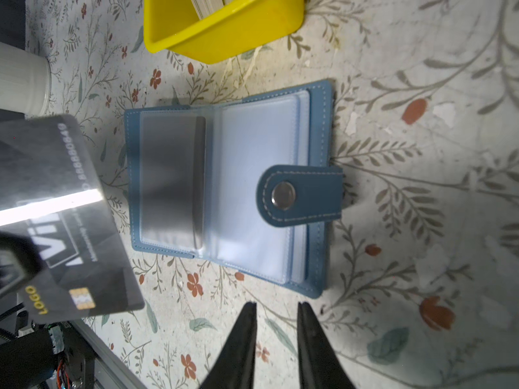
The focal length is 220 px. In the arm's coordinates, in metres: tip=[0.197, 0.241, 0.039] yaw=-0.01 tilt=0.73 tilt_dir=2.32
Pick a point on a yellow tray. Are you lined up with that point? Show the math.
Yellow tray: at (248, 23)
Spot straight below the gripper: (303, 295)
Error right in the image ≈ -0.018 m
Error up in the image ≈ 0.128 m
Image right, in the arm's axes = (cos(yaw), sin(yaw)) = (cos(-0.01), sin(-0.01)) = (1.000, -0.010)
Image up, in the arm's axes = (-sin(yaw), cos(yaw)) = (0.010, 1.000)
Move = error right × image right + error up × image up = -0.018 × (1.000, -0.010) + 0.128 × (0.010, 1.000) = (-0.017, 0.128) m
New position = tip + move = (0.197, 0.241) + (-0.017, 0.128) = (0.180, 0.369) m
Distance to move = √((-0.017)² + 0.128²) = 0.129 m
Lined up (within 0.02 m)? 0.129 ≥ 0.02, so no
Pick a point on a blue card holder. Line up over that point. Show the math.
Blue card holder: at (267, 131)
Spot straight below the gripper: (303, 295)
Error right in the image ≈ -0.019 m
Error up in the image ≈ 0.083 m
Image right, in the arm's axes = (cos(yaw), sin(yaw)) = (cos(-0.01), sin(-0.01)) = (1.000, -0.010)
Image up, in the arm's axes = (-sin(yaw), cos(yaw)) = (0.010, 1.000)
Move = error right × image right + error up × image up = -0.019 × (1.000, -0.010) + 0.083 × (0.010, 1.000) = (-0.018, 0.083) m
New position = tip + move = (0.197, 0.241) + (-0.018, 0.083) = (0.179, 0.324) m
Distance to move = √((-0.018)² + 0.083²) = 0.085 m
Lined up already (within 0.02 m)? 0.085 ≥ 0.02, so no
